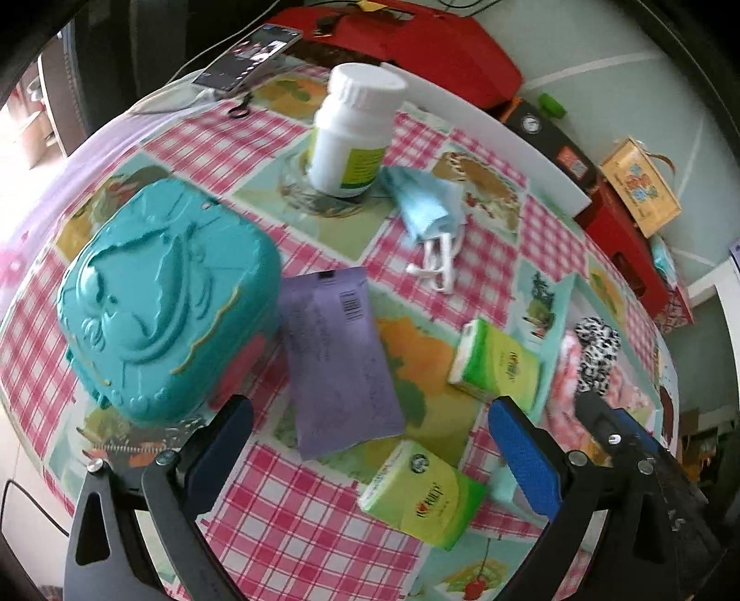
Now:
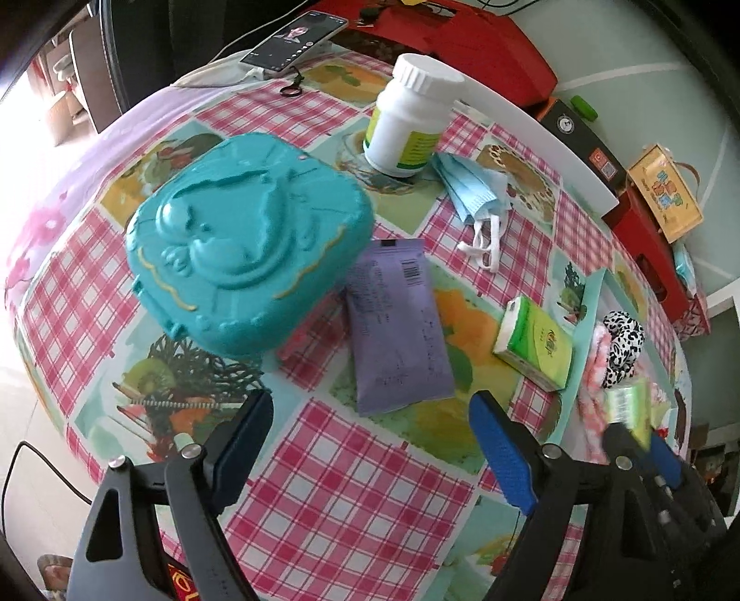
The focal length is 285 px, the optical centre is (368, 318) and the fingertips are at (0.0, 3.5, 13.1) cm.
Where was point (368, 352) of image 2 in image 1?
[306, 395]
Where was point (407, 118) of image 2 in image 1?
[347, 135]
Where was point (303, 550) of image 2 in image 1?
[263, 585]
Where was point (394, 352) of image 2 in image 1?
[334, 394]
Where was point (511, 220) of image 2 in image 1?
[470, 233]
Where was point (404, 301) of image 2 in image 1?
[344, 338]
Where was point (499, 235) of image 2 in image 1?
[452, 253]
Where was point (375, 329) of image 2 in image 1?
[313, 370]
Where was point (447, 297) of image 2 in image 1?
[395, 326]
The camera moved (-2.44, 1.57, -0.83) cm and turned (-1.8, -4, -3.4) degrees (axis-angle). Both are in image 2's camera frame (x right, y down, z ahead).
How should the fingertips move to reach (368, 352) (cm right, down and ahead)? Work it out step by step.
Same point in image 1: (306, 395)
Lens distortion: small
With the camera's turn undone = (306, 395) rotated by (1.8, 4, 3.4) degrees = (323, 381)
Shift in x = 323 - 368 = -45 px
Pixels from centre = 323 - 368 = -45 px
Depth = (focal length * move right - pixels from centre * move ahead) / shift = (285 * (-2.44) - (-45) * (-0.83)) / (-45) = (-695.4 - 37.35) / (-45) = -732.75 / (-45) = 16.3 cm
Right of the camera = (x - centre x) * depth / focal length = (368 - 368) * 16.3 / 285 = 0.0 cm
Down from the camera = (y - centre y) * depth / focal length = (352 - 318) * 16.3 / 285 = 1.9 cm
From the fingertips = (right, down, depth) - fingertips = (0.0, 1.9, 16.3) - (0.0, 3.5, 13.1) = (0.0, -1.6, 3.2) cm
Between the fingers? no
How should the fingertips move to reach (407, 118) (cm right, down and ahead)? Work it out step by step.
Same point in image 1: (347, 135)
Lens distortion: too large to triangulate
Estimated depth: about 16.0 cm
Right of the camera: about 2.7 cm
Down from the camera: about -13.9 cm
From the fingertips = (right, down, depth) - fingertips = (2.7, -13.9, 16.0) - (0.0, 3.5, 13.1) = (2.7, -17.4, 2.9) cm
Between the fingers? no
